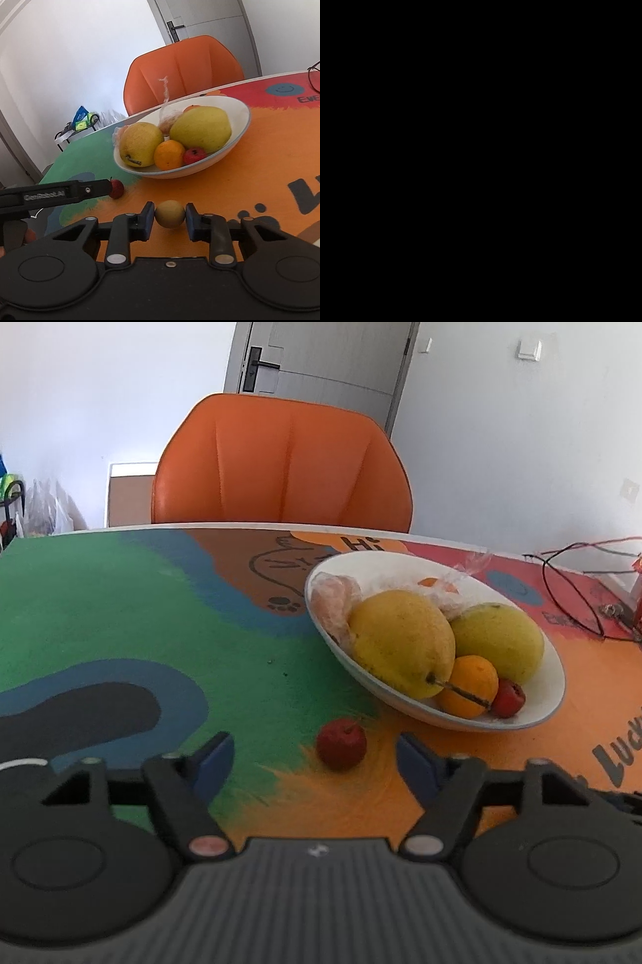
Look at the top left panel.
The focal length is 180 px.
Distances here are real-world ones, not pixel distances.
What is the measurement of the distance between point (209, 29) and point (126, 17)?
2.717 feet

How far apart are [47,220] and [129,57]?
1795mm

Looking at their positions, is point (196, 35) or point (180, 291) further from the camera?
point (196, 35)

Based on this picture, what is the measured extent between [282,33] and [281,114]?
123.0 cm

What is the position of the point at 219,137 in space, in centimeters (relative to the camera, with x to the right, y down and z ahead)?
(6.8, -2.6, 20.1)

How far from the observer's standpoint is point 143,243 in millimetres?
170

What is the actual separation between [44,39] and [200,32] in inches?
69.09

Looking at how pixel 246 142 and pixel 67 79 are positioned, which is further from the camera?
pixel 67 79

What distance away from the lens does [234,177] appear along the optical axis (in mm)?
192

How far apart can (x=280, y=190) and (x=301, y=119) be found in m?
0.154

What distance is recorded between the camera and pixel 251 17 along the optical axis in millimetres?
1167

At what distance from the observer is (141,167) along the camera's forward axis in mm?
229

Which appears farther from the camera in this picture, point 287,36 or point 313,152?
point 287,36

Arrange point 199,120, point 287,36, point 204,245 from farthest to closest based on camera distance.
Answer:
1. point 287,36
2. point 199,120
3. point 204,245

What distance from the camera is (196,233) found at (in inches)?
3.62

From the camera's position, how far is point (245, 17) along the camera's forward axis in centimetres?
124.8

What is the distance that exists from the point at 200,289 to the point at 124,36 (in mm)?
1980

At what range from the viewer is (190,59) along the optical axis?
0.646 meters

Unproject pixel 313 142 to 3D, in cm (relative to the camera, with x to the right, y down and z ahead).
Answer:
(19.8, -2.4, 17.5)

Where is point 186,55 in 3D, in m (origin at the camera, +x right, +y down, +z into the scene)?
(0.101, -0.421, 0.649)

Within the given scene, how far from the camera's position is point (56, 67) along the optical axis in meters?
1.697

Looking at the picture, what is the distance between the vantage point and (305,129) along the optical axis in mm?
200

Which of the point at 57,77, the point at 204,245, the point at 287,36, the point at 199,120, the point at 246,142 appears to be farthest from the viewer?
the point at 57,77
